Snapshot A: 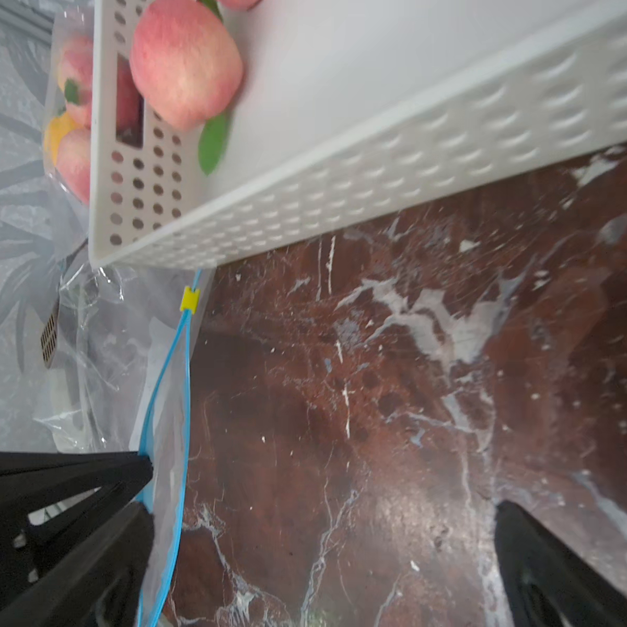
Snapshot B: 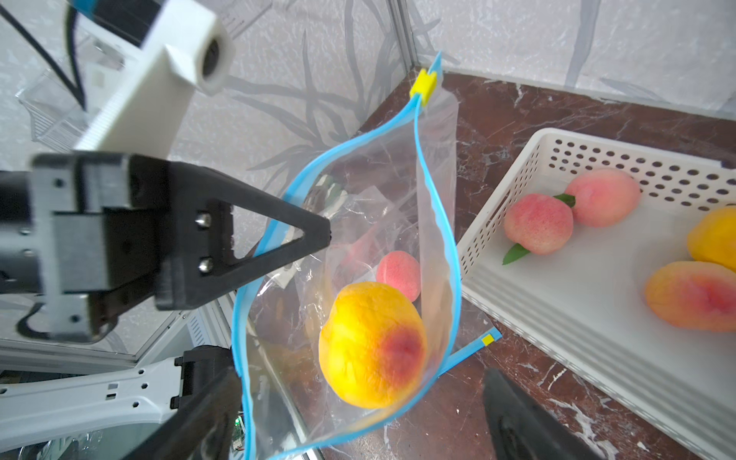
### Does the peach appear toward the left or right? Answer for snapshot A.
left

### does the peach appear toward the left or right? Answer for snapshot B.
right

